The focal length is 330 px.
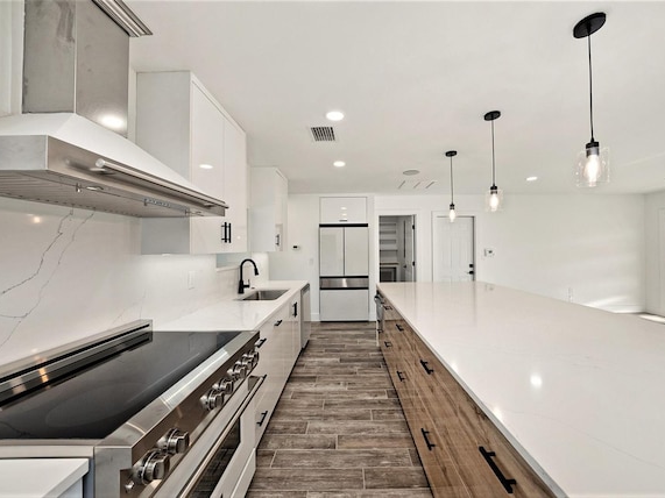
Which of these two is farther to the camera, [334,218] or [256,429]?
[334,218]

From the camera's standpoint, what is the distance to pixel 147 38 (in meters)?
1.65

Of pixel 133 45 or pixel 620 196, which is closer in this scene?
pixel 133 45

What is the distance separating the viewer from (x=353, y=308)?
6.09 m

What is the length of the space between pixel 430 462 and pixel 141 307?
1.78m

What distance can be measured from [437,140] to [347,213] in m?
3.11

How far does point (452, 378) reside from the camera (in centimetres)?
125

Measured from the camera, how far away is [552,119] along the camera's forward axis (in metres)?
2.60

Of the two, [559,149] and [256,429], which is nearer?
[256,429]

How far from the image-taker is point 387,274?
25.9 feet

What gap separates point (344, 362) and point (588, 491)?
3.45m

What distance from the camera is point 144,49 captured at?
1.73 m

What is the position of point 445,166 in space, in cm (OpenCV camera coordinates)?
(146, -106, 416)

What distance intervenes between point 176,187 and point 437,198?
225 inches

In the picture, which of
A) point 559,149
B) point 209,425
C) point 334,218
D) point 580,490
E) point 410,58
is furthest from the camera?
point 334,218

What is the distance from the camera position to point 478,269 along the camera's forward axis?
6.32 m

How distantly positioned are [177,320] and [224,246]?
58 centimetres

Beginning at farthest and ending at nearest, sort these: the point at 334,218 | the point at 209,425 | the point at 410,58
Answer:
1. the point at 334,218
2. the point at 410,58
3. the point at 209,425

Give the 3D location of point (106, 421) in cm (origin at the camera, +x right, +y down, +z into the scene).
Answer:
(-60, 46, 91)

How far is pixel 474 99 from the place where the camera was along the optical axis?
224 cm

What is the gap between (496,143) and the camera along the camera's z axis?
322cm

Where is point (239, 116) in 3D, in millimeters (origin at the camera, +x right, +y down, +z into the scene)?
(-719, -1031, 2597)

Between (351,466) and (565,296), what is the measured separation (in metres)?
6.28
